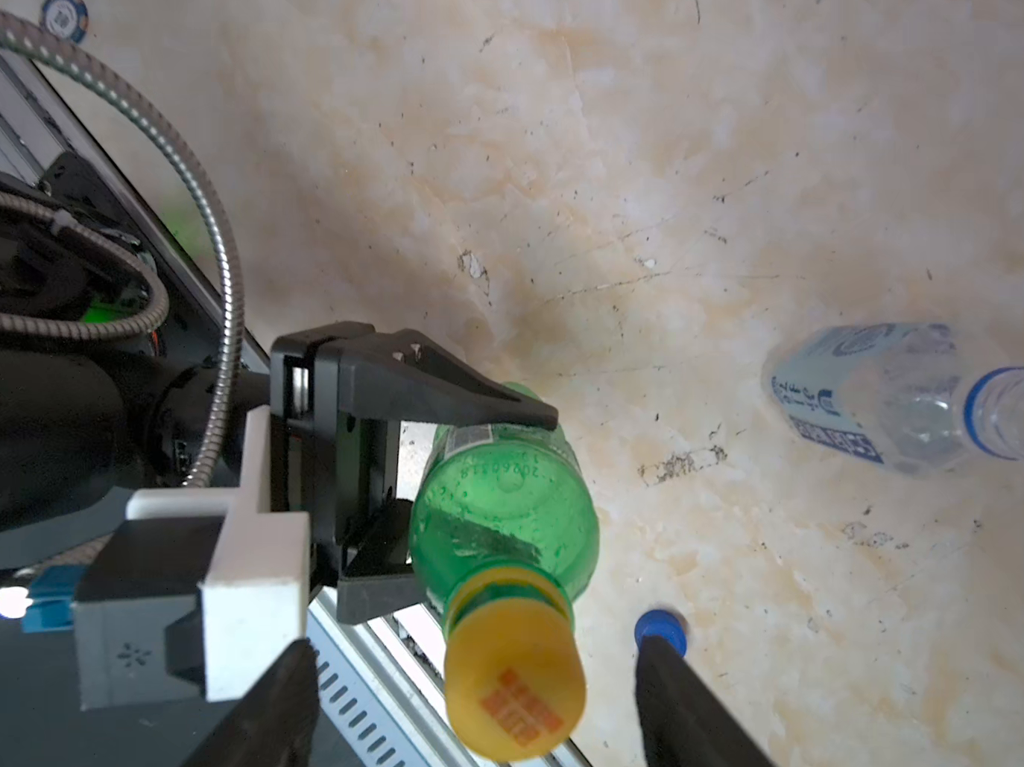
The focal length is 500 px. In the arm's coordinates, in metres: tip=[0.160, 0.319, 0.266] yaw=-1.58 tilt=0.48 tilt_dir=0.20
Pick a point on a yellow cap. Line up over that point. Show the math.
Yellow cap: pixel (513, 694)
Going straight down, the gripper lands at: (481, 676)
Offset right in the picture ≈ 0.007 m
Offset up in the picture ≈ 0.000 m
Picture right, in the arm's axes = (cos(yaw), sin(yaw)) = (cos(-1.58), sin(-1.58)) = (-0.009, -1.000)
Picture up, in the arm's axes = (-sin(yaw), cos(yaw)) = (1.000, -0.009)
Move = offset right × picture right + offset up × picture up = 0.007 × (-0.009, -1.000) + 0.000 × (1.000, -0.009) = (0.000, -0.007) m
New position = tip + move = (0.160, 0.319) + (0.000, -0.007) = (0.160, 0.312) m
Distance to move = √(0.000² + (-0.007)²) = 0.007 m
Lined up already (within 0.02 m)? 0.007 < 0.02, so yes
